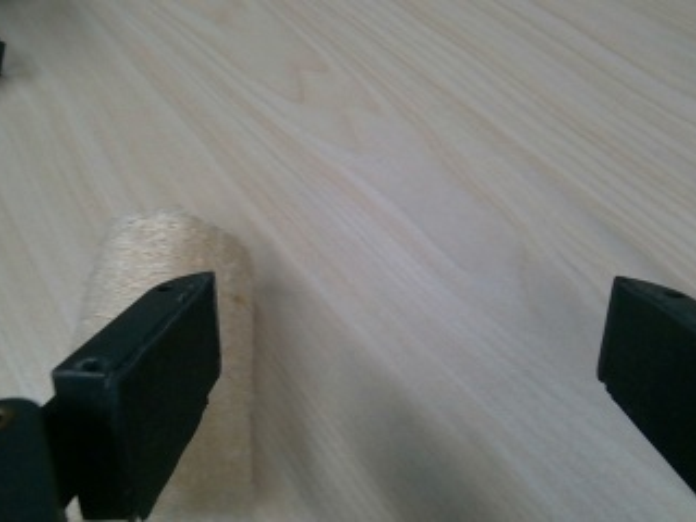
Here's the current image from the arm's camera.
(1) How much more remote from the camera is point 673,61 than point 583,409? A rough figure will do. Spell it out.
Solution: seven centimetres
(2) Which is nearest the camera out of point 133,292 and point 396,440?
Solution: point 133,292
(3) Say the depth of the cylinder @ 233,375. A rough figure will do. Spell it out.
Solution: thirteen centimetres
